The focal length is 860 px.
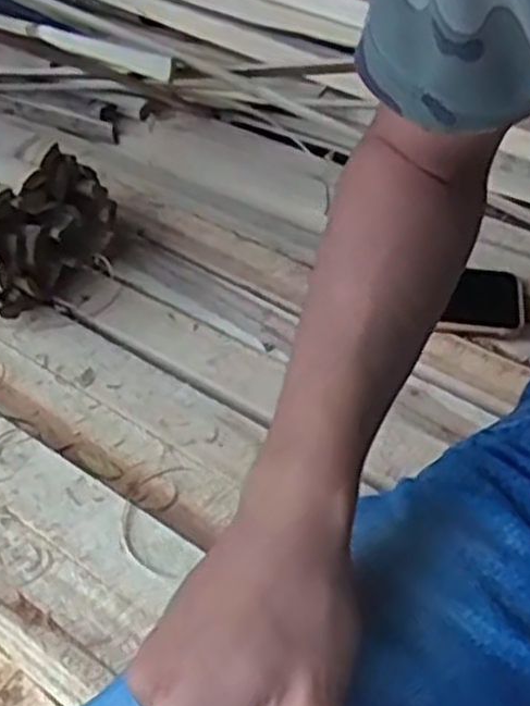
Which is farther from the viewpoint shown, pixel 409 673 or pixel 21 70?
pixel 21 70

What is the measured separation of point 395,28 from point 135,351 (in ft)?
1.256

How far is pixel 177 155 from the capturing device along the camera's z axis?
35.06 inches

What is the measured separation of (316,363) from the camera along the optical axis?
0.368 m

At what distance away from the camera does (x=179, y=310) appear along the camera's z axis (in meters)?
0.699

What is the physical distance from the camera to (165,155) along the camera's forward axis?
0.891 meters

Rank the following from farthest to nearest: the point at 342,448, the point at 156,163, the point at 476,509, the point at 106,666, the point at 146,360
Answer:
the point at 156,163
the point at 146,360
the point at 106,666
the point at 476,509
the point at 342,448

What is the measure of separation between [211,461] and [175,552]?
0.086 meters

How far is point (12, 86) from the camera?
0.926 meters

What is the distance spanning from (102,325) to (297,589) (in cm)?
42.6

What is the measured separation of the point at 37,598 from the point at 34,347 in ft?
0.769

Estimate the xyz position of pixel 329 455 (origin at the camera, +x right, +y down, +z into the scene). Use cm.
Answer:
(2.5, 4.0, 33.3)

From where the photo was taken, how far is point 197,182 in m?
0.843

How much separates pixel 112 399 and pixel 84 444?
0.045 m

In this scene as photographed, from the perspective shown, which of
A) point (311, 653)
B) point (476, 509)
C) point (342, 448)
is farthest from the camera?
point (476, 509)

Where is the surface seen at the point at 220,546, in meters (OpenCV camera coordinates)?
(-0.017, 0.074, 0.326)

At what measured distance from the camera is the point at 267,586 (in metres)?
0.302

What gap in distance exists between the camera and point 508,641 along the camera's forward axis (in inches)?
13.65

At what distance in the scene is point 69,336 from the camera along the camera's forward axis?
0.676 meters

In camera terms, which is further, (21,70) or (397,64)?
(21,70)

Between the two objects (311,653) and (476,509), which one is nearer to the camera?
(311,653)

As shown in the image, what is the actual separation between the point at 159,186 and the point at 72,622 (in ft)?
1.562

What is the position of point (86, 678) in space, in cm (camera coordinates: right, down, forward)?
(-9.4, 17.1, 45.1)
